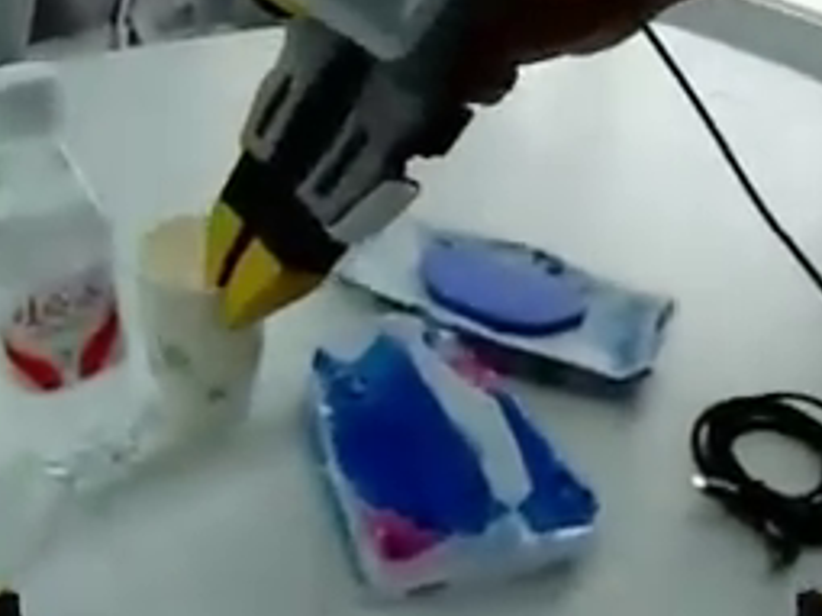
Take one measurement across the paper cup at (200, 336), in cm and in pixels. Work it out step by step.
True size ≈ 9.8 cm
Opposite edges: (166, 220), (226, 421)
Size in the image = √((226 - 166)² + (421 - 220)²) = 210 px
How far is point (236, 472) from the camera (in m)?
0.293
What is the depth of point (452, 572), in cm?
25.0
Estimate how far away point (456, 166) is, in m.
0.603
